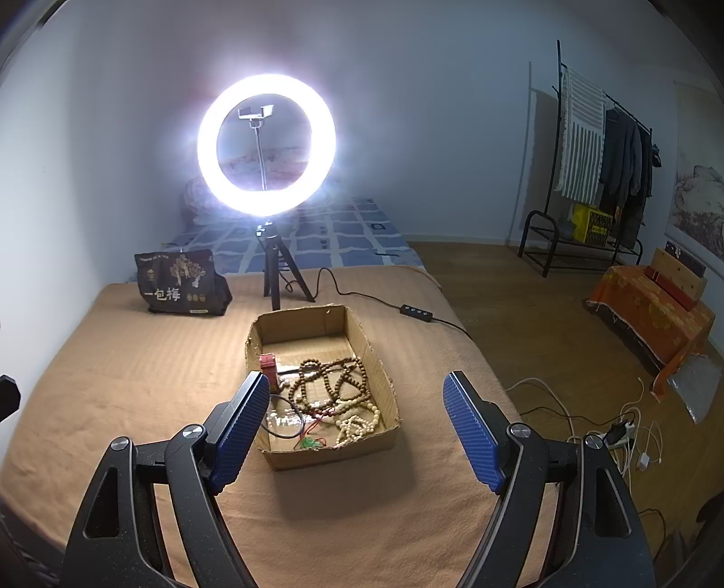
Does the point at (507, 239) lie farther from the camera than the point at (239, 412)? Write 1 for yes and 0 for no.
1
How far would I have to move to get from the point at (264, 500) to the point at (314, 113) in a straight line?
54.6 centimeters.
distance from camera to the point at (264, 500)?
25.0 centimeters.
What's the camera depth reading for the point at (314, 113)?
37.0 centimeters.
depth of the point at (556, 224)
137.8 centimeters.
